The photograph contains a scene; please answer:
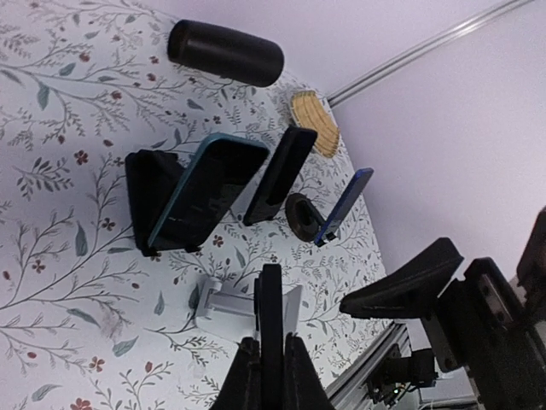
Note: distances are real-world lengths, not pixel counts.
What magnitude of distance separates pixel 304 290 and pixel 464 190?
52.8 centimetres

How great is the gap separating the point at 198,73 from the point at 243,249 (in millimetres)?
304

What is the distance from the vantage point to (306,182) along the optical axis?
1.938 ft

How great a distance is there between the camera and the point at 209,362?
0.294 meters

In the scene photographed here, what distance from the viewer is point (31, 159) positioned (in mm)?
221

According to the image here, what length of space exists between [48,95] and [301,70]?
2.094 feet

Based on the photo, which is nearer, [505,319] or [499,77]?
[505,319]

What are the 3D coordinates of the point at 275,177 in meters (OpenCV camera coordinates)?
(0.006, -0.030, 0.366)

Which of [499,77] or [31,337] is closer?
[31,337]

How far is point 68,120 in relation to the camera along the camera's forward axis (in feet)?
0.865

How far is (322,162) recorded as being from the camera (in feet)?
2.239

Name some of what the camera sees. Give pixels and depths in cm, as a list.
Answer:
- empty white stand (223, 304): 29.9 cm

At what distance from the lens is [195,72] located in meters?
0.454

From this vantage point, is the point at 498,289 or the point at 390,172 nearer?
the point at 498,289

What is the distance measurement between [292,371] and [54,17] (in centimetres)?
47.1

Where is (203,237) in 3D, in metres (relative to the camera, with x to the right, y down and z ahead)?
(-0.073, 0.040, 0.311)

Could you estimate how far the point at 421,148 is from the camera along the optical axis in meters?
0.735

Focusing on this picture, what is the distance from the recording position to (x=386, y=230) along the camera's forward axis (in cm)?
79.8
